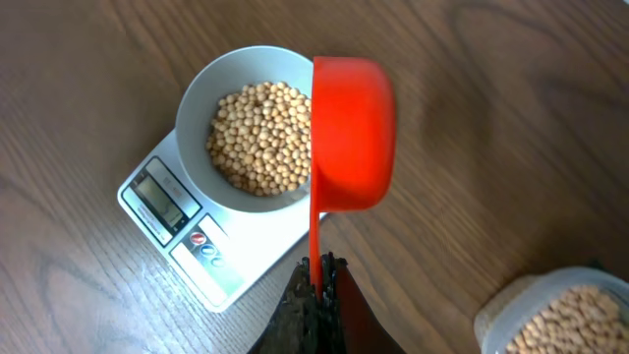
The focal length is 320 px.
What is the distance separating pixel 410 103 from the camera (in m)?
0.297

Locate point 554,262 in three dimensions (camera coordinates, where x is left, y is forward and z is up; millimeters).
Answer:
(-213, 276, -76)

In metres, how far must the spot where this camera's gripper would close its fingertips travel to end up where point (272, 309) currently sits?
0.221

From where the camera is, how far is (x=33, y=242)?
1.047 ft

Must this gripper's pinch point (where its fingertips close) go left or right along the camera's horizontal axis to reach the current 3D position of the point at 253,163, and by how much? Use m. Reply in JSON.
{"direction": "left", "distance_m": 0.046}

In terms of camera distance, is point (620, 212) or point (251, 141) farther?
point (620, 212)

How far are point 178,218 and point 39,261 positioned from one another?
16.2cm

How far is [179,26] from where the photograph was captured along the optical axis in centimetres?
32.3

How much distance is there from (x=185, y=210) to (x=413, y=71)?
9.72 inches

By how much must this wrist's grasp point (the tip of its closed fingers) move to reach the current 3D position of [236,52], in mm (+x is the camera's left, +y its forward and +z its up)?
(53, 130, 121)

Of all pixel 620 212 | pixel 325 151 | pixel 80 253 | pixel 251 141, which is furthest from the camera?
pixel 80 253

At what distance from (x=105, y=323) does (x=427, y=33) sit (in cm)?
41.6

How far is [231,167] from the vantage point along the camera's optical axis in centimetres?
25.3

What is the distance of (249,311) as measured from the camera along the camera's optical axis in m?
0.296

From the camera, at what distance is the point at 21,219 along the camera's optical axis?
0.322 m

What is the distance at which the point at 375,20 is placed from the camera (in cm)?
30.6

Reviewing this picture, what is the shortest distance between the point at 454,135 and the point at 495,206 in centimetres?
7.4

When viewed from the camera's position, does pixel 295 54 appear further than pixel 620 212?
No

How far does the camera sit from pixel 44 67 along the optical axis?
33.2cm

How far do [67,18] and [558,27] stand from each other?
489 mm

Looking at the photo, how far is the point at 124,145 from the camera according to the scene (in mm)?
318

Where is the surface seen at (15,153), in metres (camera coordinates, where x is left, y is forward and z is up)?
(0.308, 0.328, 0.022)

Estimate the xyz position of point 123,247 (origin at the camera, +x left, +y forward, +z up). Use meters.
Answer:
(0.185, 0.311, -0.071)

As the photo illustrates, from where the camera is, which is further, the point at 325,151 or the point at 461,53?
the point at 461,53

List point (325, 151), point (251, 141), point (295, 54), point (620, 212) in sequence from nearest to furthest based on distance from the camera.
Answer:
point (325, 151)
point (295, 54)
point (251, 141)
point (620, 212)

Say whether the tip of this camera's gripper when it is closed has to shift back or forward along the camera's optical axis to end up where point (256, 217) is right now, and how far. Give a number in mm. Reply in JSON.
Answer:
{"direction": "forward", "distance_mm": 182}

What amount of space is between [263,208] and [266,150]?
1.94 inches
